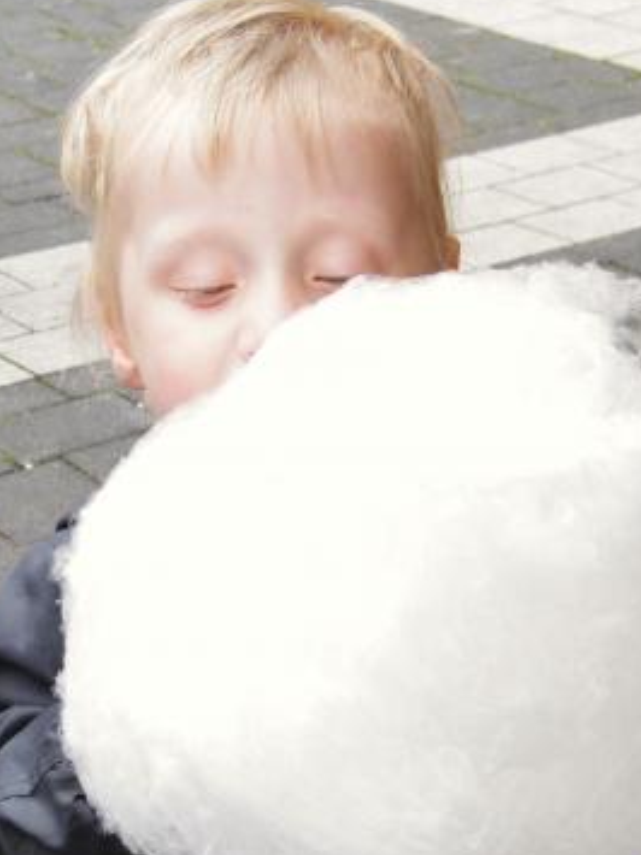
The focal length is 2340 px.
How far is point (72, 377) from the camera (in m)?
5.410
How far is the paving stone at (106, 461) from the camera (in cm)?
499.4
